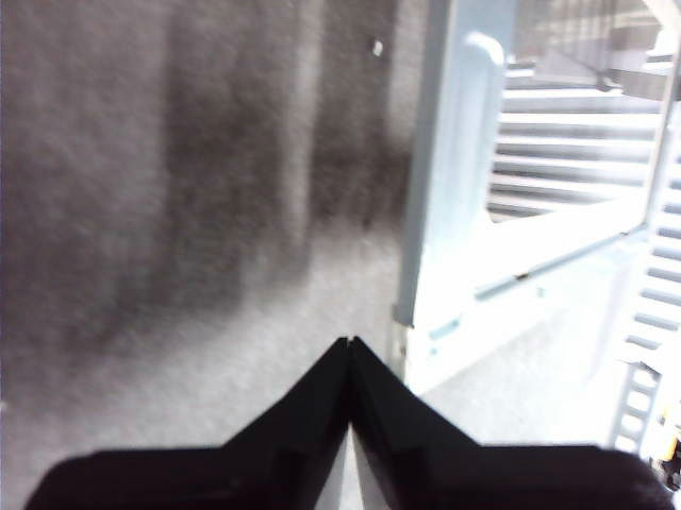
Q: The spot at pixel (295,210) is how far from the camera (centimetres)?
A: 14.2 centimetres.
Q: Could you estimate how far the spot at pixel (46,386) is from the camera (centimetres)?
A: 10.0 centimetres.
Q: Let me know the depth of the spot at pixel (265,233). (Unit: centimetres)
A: 13.5 centimetres.
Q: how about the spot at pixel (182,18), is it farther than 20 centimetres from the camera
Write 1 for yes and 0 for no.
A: 0
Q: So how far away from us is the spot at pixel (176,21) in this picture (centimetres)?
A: 10.3 centimetres.
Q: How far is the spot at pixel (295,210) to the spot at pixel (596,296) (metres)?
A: 0.435 metres.
